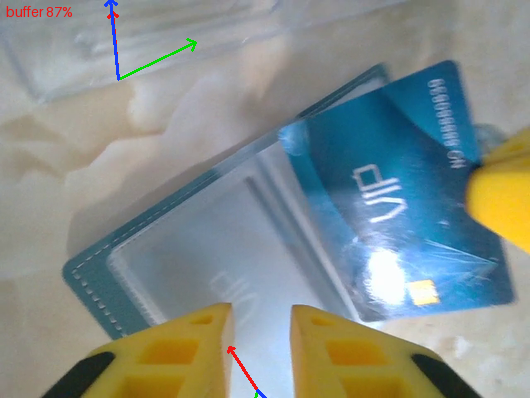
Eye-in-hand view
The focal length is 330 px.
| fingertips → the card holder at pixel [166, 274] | 37 mm. |
